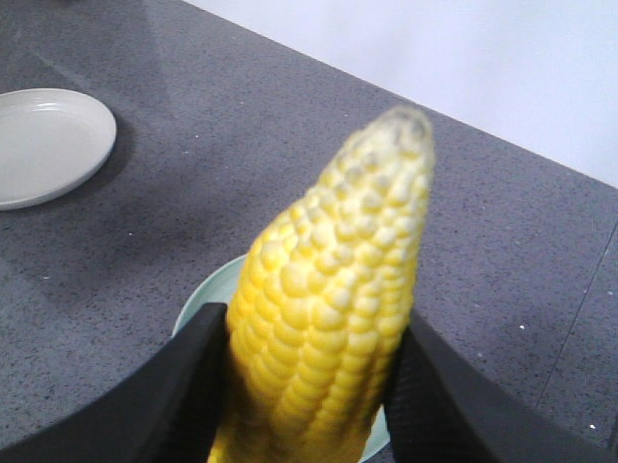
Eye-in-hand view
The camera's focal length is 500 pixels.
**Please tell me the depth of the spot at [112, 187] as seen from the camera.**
53.1 centimetres.

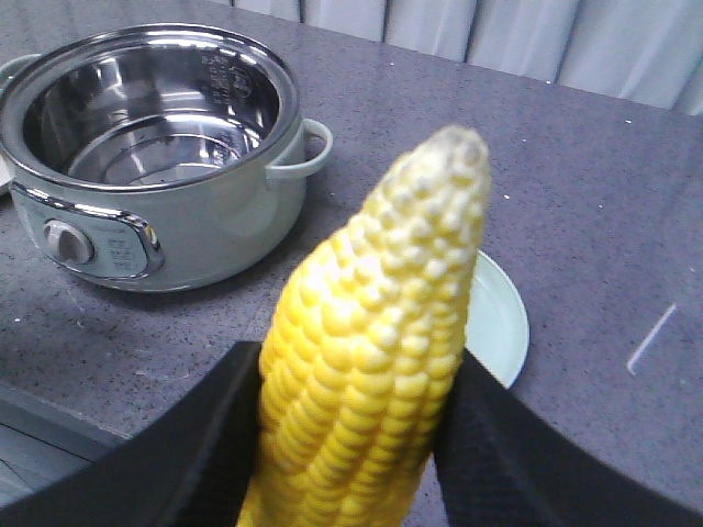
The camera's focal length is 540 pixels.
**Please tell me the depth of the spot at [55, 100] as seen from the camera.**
47.5 centimetres.

